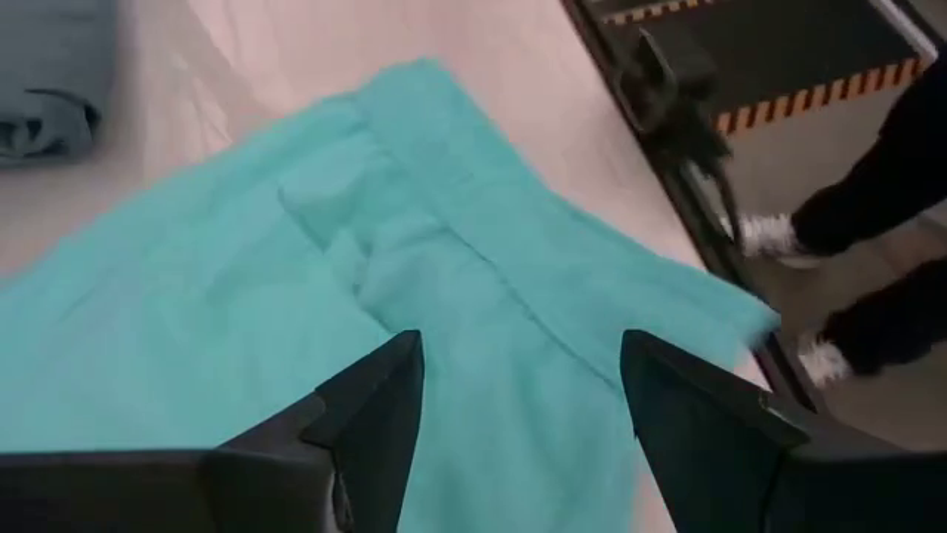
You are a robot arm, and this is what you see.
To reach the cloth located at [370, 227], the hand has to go left.
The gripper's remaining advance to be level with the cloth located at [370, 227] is 6.1 inches.
